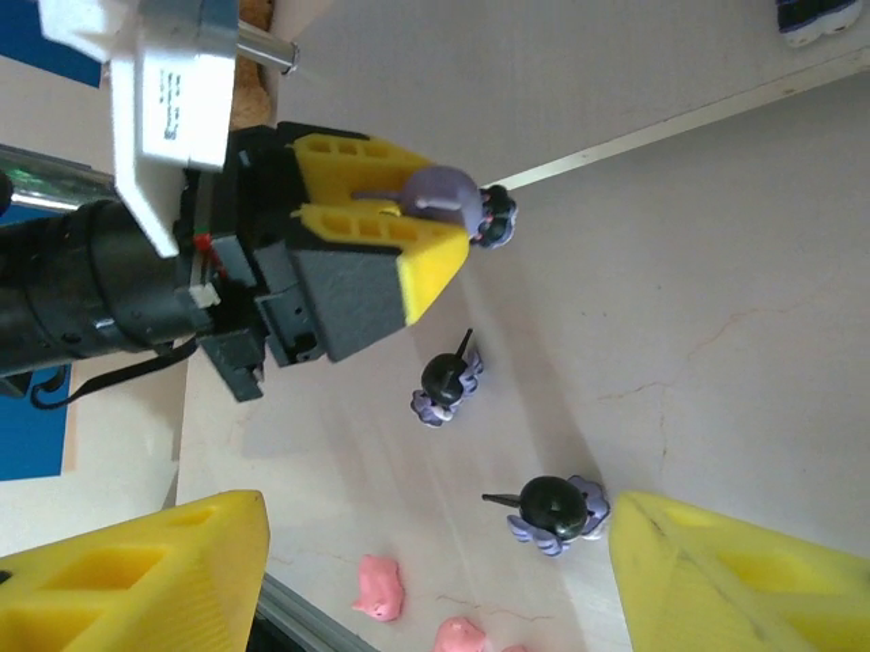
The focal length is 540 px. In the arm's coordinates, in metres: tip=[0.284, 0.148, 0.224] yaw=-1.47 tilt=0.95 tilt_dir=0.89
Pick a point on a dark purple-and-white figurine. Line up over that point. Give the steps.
Dark purple-and-white figurine: pixel (439, 193)
Where the gripper would land: (763, 447)
Error right in the image ≈ -0.069 m
Error up in the image ≈ 0.099 m
Image right, in the arm's axes = (cos(yaw), sin(yaw)) = (cos(-1.47), sin(-1.47)) = (0.101, -0.995)
Image up, in the arm's axes = (-sin(yaw), cos(yaw)) = (0.995, 0.101)
Move = error right × image right + error up × image up = -0.069 × (0.101, -0.995) + 0.099 × (0.995, 0.101) = (0.092, 0.079) m
Goal = tip + move = (0.284, 0.148) + (0.092, 0.079) = (0.376, 0.227) m
Distance to move = √(0.092² + 0.079²) = 0.121 m
Lined up to begin with (within 0.02 m)? 0.121 ≥ 0.02, so no
